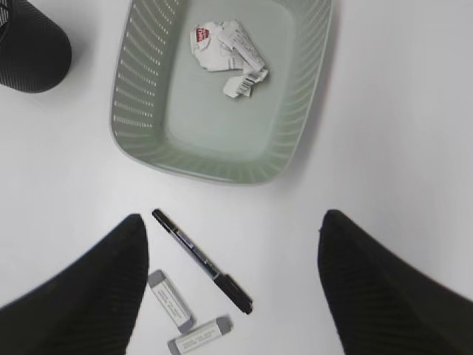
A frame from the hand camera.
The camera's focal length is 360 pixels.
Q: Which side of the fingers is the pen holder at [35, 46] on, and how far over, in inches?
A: 6.4 inches left
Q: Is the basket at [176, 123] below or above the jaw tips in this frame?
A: above
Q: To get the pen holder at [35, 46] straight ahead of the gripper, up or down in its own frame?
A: up
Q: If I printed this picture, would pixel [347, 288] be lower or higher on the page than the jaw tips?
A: lower
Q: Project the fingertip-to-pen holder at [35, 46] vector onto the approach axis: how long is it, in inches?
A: 8.9 inches
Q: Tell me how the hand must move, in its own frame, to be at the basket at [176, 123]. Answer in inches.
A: 2.1 inches left, 1.6 inches down, 9.9 inches forward
